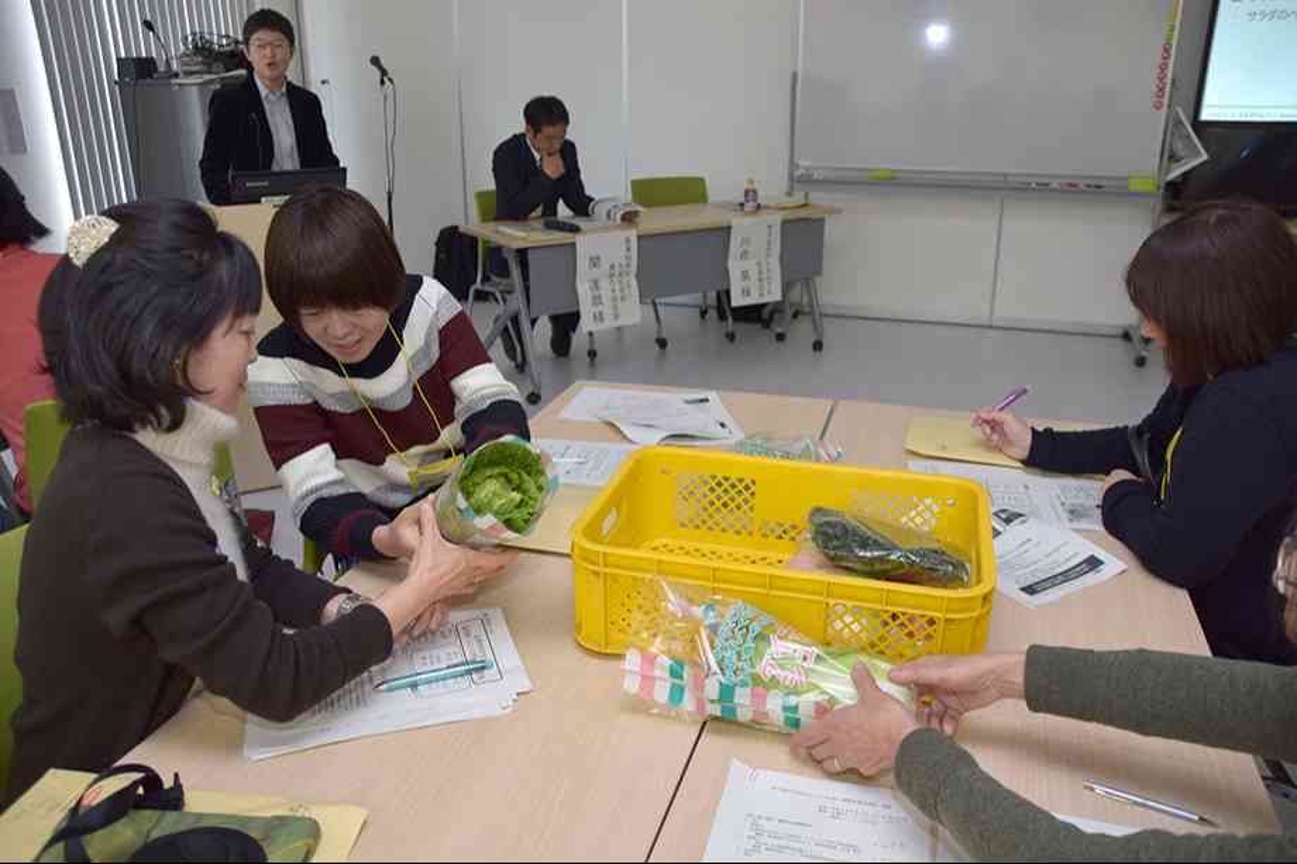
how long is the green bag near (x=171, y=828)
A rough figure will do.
0.2m
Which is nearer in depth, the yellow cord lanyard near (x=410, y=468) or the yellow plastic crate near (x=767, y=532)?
the yellow plastic crate
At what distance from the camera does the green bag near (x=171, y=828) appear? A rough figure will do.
1.1m
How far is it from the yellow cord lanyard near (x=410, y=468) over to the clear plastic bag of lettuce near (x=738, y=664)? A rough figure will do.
0.8m
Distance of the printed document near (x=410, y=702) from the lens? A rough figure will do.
1.3m
